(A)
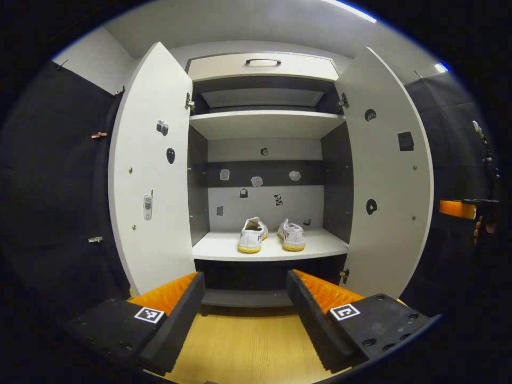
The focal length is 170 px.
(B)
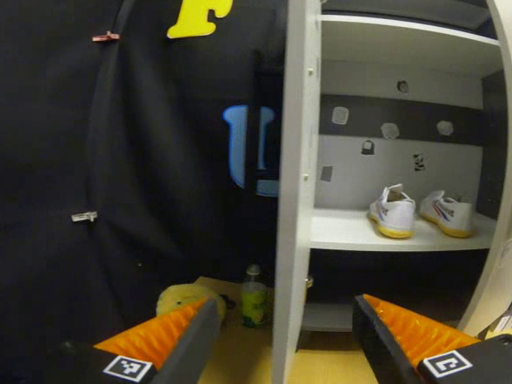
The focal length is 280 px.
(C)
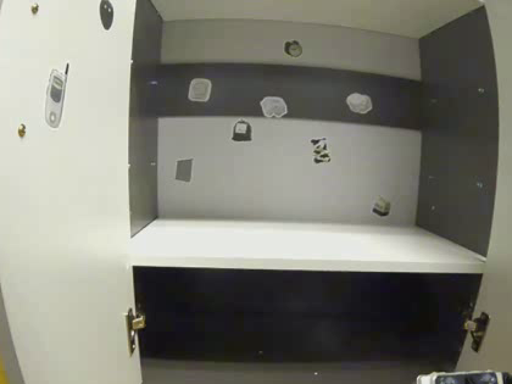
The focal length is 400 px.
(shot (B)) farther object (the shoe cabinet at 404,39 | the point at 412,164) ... the point at 412,164
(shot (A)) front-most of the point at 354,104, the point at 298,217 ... the point at 354,104
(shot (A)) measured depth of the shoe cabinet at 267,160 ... 0.680 m
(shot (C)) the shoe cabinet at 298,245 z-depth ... 0.488 m
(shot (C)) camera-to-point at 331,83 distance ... 0.683 m
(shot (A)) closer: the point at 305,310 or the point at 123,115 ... the point at 305,310
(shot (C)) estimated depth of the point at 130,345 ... 0.410 m
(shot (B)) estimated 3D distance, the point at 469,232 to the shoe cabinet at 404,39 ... 0.454 m
